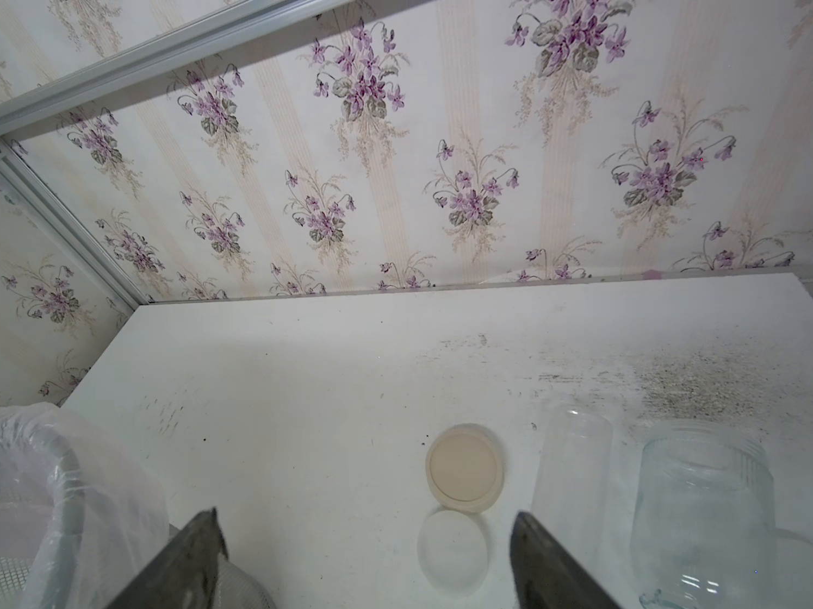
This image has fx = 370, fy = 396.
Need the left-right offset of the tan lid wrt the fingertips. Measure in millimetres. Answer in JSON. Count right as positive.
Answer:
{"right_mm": 110}
